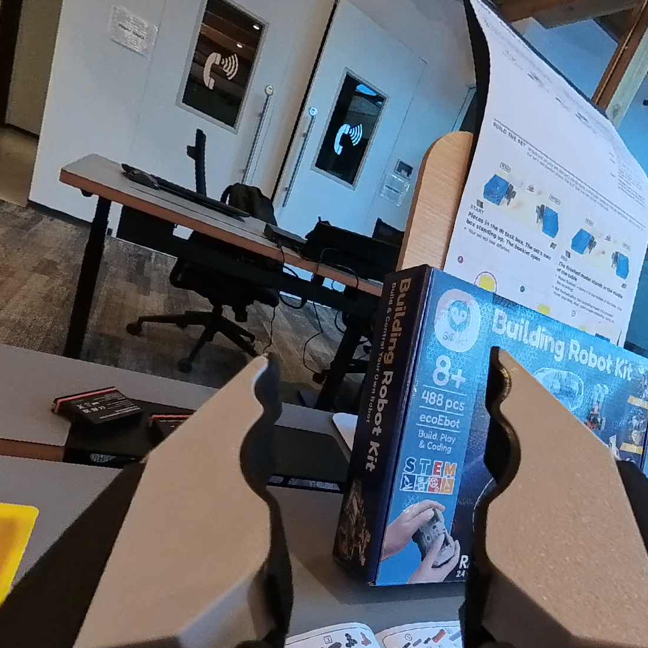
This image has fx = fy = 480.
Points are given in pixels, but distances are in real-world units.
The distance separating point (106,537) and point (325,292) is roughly 1.70 m.
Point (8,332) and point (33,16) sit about 5.27 m from each other.
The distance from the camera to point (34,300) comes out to 2.53 m.
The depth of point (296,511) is 0.38 m.
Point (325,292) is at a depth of 1.77 m.
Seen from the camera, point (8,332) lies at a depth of 2.11 m.
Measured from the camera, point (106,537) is 0.08 m away.
